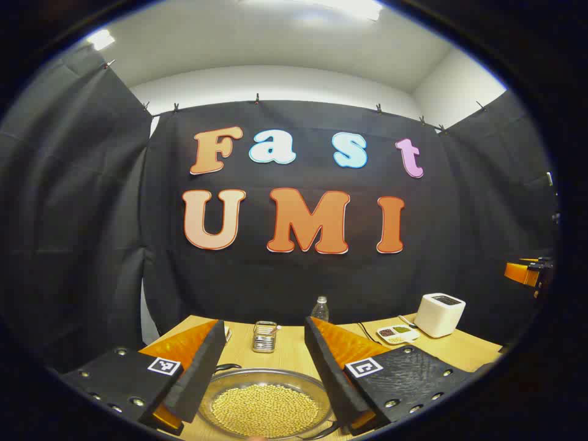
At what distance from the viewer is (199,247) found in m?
0.86

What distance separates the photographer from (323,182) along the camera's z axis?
37.10 inches

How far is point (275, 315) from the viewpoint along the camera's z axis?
0.86 metres

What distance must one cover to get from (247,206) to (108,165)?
755 mm

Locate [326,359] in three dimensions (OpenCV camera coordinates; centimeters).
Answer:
(2.1, 8.1, 7.7)

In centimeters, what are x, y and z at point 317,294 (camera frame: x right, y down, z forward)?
(12.4, 40.0, 88.0)

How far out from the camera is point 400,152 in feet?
3.31

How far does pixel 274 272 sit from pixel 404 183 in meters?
0.90

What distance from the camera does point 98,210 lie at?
20.70 inches

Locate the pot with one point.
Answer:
[265, 403]

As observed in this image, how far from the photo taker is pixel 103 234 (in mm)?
552

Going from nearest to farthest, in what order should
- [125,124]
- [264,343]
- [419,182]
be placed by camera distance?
[264,343], [125,124], [419,182]

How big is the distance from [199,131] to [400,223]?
125.7cm

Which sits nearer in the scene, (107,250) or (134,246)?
(107,250)

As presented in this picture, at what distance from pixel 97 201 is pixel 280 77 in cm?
141.5

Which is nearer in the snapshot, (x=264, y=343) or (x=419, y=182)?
(x=264, y=343)

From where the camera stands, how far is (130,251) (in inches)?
27.43

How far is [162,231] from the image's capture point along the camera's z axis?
2.811 feet
